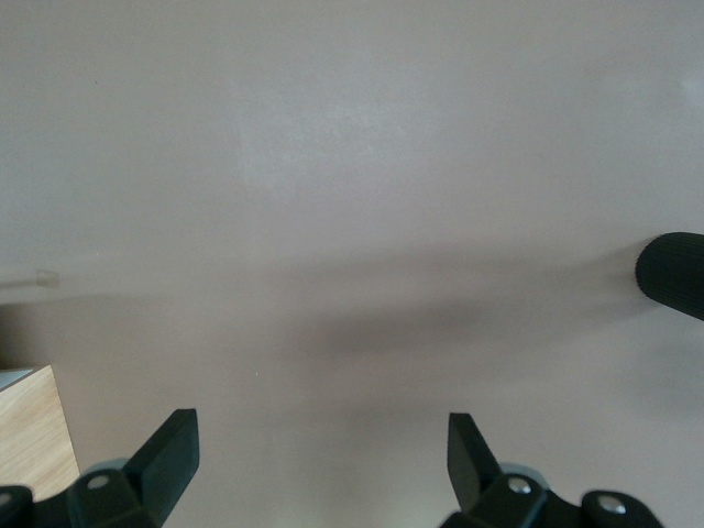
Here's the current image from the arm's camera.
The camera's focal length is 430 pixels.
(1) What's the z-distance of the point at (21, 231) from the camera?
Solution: 54.8 cm
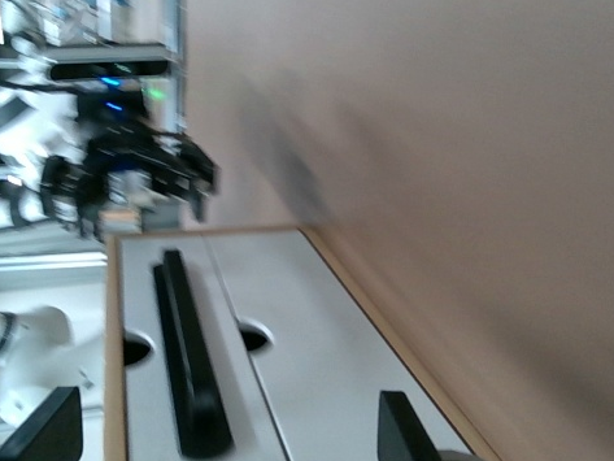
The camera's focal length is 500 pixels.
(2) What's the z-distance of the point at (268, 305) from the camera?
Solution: 38.9 cm
